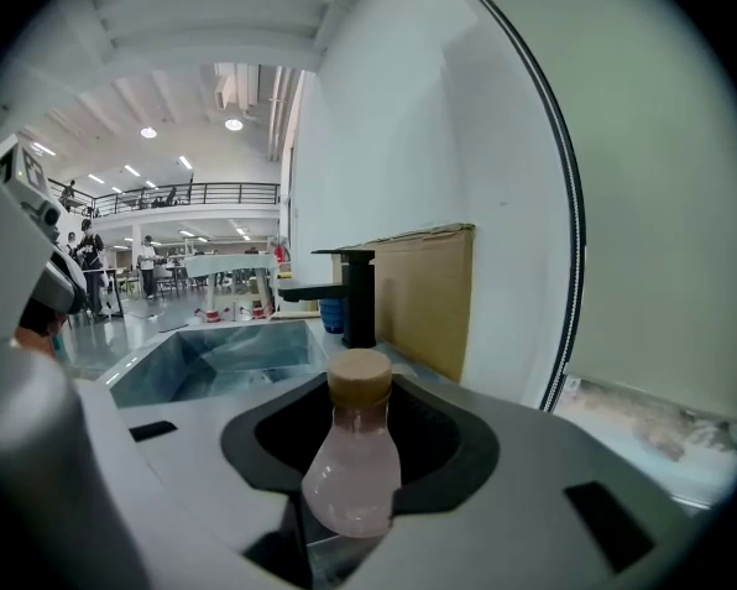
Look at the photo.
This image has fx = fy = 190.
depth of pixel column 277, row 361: 0.469 metres.
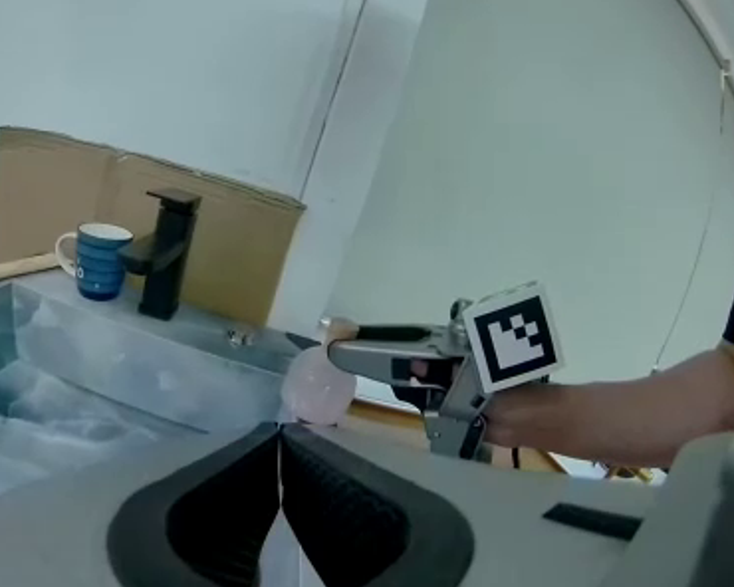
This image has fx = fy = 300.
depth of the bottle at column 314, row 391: 0.301 metres.
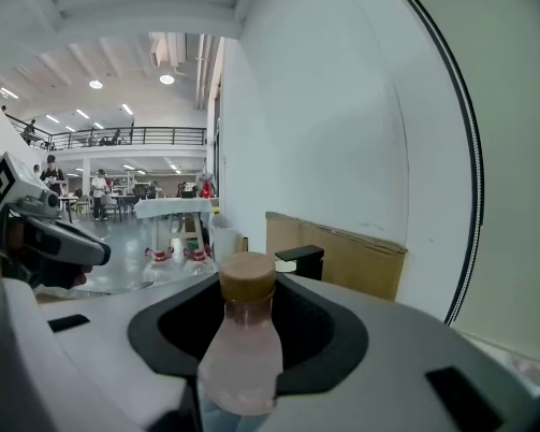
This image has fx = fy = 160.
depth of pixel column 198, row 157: 5.663 metres.
